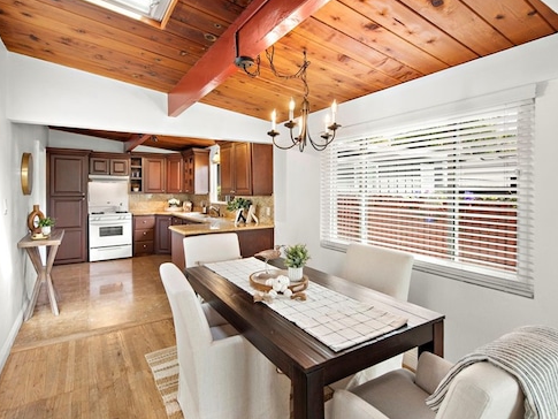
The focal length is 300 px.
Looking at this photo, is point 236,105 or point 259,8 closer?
point 259,8

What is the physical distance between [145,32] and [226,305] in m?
1.90

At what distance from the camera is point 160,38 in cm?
201

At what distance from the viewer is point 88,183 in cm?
527

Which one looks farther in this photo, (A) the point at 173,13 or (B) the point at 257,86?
(B) the point at 257,86

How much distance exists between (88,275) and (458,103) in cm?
514

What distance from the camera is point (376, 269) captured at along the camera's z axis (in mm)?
2187

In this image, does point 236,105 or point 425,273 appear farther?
point 236,105

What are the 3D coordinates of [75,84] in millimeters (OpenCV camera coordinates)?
(-1912, -1171, 2586)

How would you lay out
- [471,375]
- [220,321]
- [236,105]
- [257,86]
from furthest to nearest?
[236,105], [257,86], [220,321], [471,375]

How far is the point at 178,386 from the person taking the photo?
75.7 inches

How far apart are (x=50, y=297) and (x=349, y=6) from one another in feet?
12.5

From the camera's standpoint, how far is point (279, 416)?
1655 millimetres

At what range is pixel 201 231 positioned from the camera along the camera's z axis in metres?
3.44

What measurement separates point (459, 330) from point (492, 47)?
1835 millimetres

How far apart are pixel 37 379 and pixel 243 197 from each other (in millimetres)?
3290

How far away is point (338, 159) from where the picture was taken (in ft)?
10.3

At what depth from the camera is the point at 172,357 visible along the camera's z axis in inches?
93.7

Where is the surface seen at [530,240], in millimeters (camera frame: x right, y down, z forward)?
(1467, 172, 1899)

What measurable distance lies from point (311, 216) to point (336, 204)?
1.24 feet

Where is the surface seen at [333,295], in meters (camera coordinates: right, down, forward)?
(0.31, 0.50, 1.81)

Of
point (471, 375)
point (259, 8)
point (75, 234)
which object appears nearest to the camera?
point (471, 375)

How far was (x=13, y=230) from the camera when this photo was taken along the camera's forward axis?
2.57 meters
